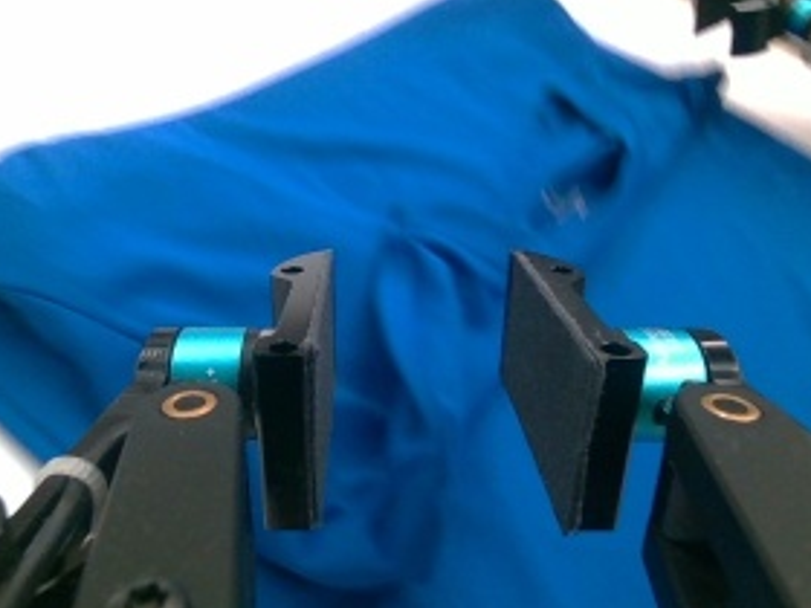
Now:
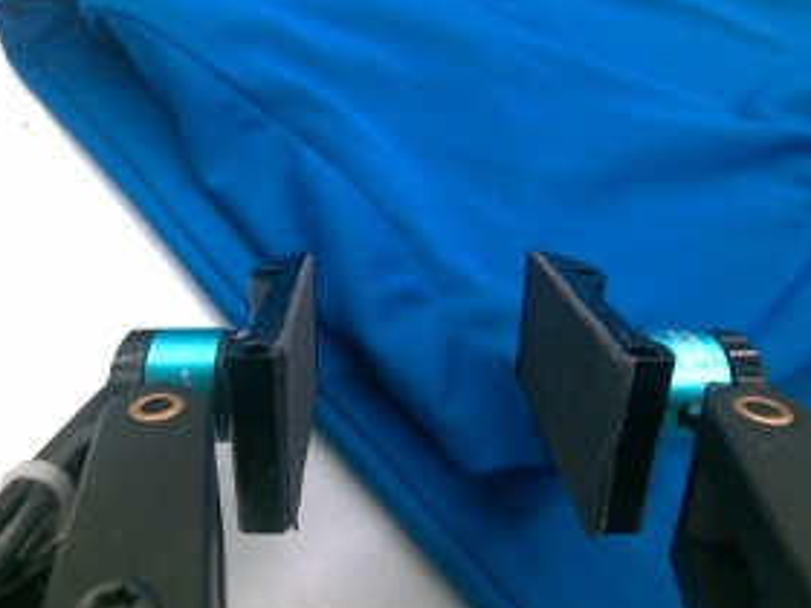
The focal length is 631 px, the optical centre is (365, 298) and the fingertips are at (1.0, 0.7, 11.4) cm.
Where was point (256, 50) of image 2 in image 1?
[140, 293]
